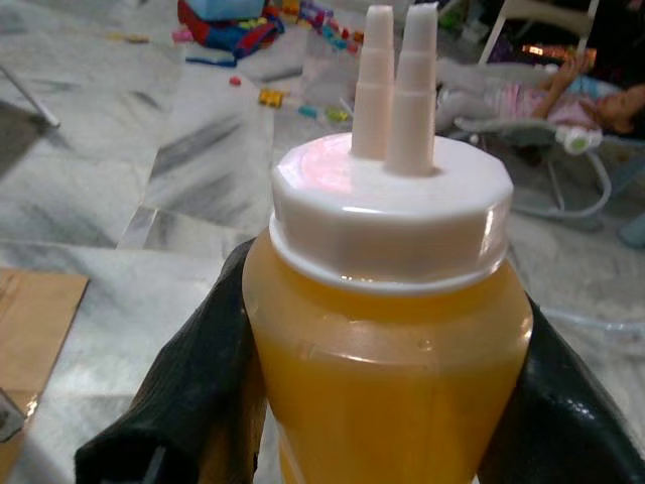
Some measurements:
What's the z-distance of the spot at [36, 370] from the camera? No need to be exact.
77 cm
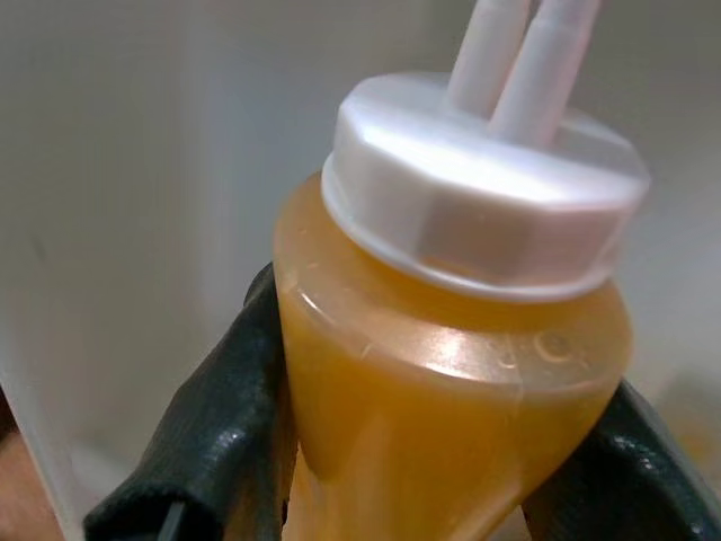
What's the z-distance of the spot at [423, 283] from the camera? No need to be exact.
6 cm
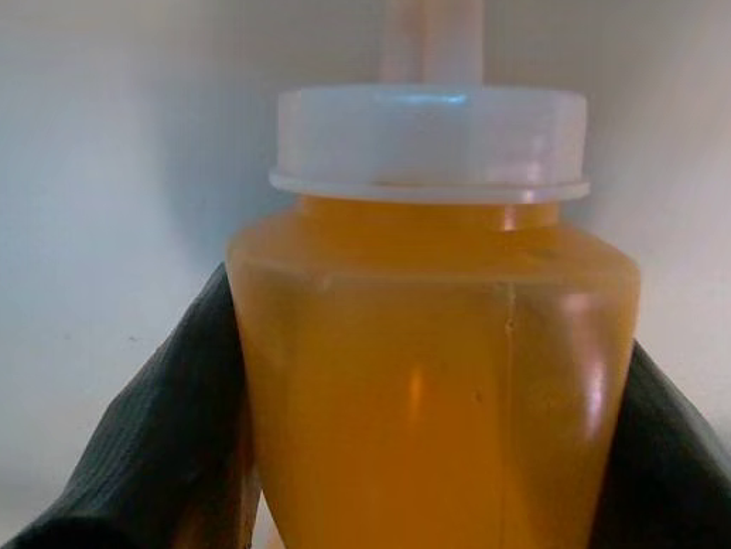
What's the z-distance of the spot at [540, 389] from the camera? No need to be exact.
6 cm
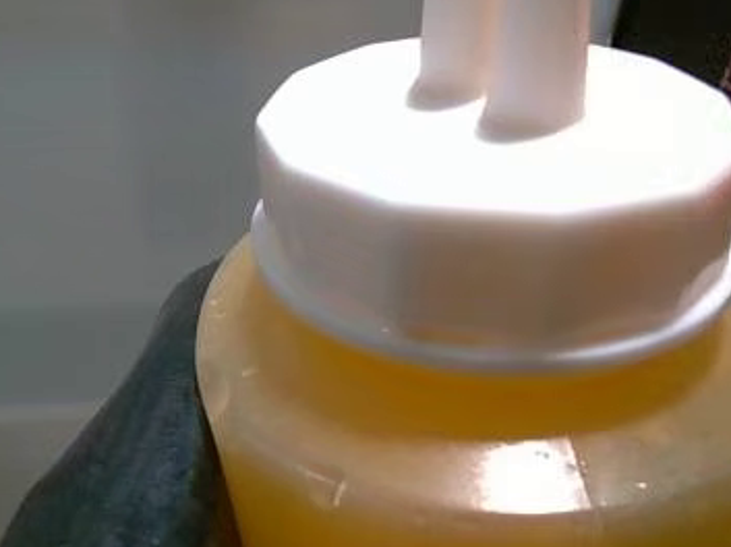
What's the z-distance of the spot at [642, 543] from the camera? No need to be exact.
6 cm
